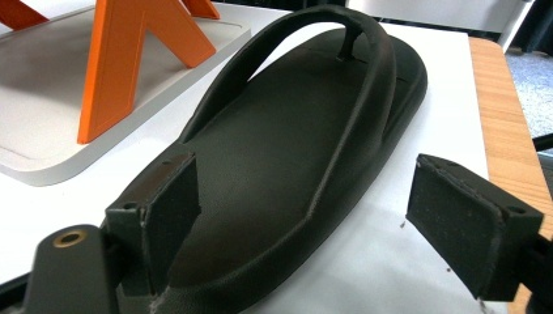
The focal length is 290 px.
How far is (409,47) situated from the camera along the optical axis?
24.6 centimetres

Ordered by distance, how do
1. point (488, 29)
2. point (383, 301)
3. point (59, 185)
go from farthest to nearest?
1. point (488, 29)
2. point (59, 185)
3. point (383, 301)

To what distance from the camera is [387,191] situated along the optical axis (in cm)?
16.1

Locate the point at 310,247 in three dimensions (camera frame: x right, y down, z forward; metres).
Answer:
(0.015, 0.039, 0.121)

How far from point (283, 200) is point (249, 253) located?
0.103ft

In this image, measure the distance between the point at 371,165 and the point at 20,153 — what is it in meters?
0.203

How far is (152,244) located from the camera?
0.066m

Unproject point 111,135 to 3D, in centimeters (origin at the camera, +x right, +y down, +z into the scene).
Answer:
(-10.7, -1.4, 18.4)

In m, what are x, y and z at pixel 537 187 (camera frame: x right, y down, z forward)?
(0.171, 0.020, 0.185)

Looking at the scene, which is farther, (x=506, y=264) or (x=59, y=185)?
(x=59, y=185)

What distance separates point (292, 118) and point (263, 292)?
0.106m

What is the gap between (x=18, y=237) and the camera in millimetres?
139

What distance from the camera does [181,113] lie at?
0.215 meters

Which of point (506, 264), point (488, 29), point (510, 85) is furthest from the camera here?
point (488, 29)

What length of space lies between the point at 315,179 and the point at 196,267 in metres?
0.068

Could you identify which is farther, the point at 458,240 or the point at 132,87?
the point at 132,87

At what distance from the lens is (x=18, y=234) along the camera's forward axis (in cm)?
14.0

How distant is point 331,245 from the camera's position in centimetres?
13.7

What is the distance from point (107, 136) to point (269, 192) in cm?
11.8

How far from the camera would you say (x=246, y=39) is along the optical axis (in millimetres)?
310

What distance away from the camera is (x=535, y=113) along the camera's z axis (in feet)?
4.164

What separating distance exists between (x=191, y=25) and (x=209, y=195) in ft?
0.507

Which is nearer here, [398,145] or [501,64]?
[398,145]
